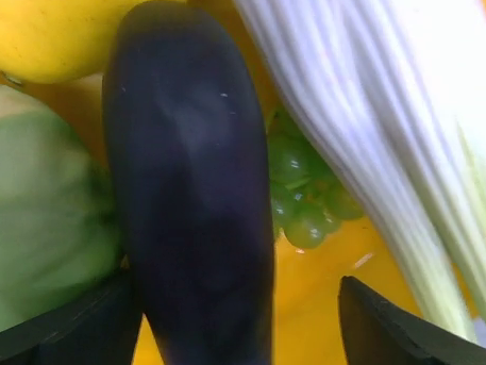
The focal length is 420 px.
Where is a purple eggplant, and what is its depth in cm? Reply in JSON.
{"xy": [183, 117], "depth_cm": 9.1}
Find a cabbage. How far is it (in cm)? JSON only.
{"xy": [15, 233], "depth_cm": 10.5}
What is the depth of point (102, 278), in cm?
12.6
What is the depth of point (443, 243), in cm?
13.6
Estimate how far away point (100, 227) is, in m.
0.122
